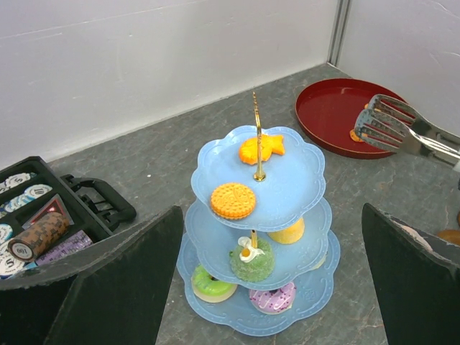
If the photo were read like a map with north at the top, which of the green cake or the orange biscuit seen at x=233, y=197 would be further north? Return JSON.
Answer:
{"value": "the orange biscuit"}
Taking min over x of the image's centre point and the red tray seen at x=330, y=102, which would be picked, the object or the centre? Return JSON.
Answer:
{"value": "the centre"}
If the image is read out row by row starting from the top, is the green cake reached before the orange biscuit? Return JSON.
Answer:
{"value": "no"}
